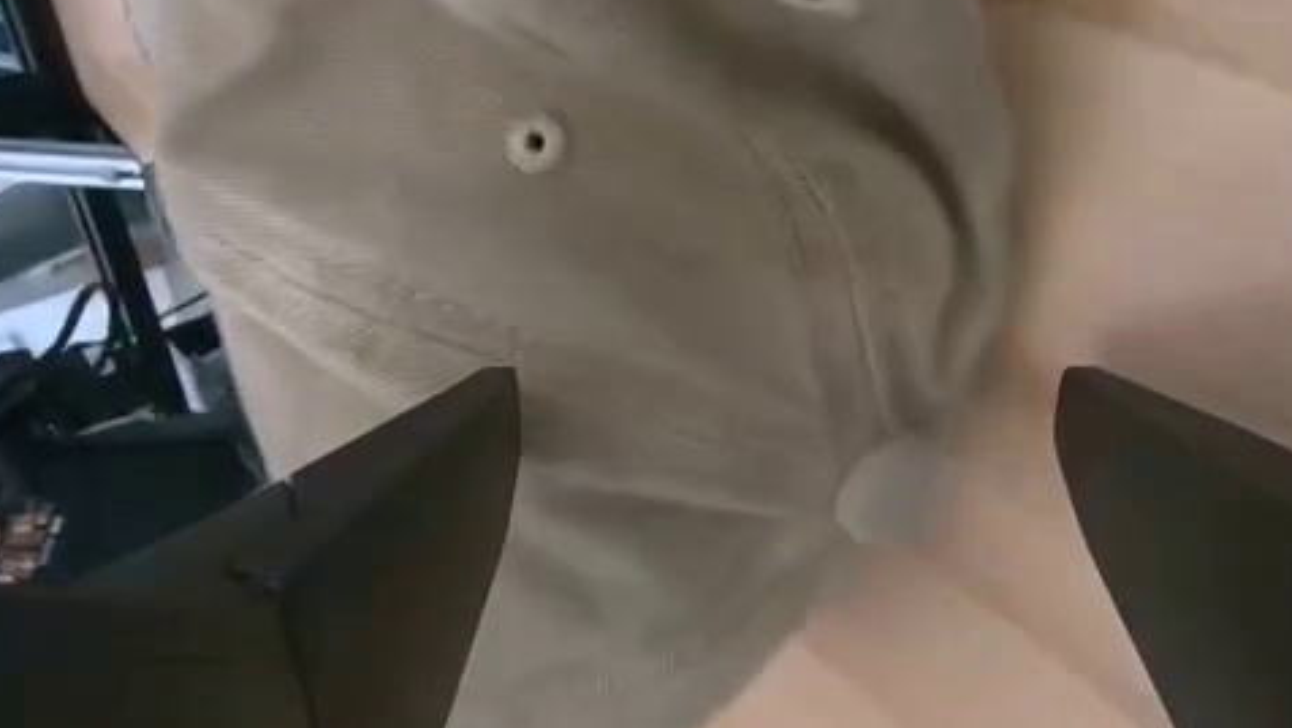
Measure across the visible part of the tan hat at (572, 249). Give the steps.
Actual size ≈ 11.0 cm
Opposite edges: (185, 249), (1008, 249)
Size in pixels = 1008 - 185 = 823 px
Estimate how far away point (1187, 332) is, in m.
0.104
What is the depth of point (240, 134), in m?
0.115
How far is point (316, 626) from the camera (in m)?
0.061
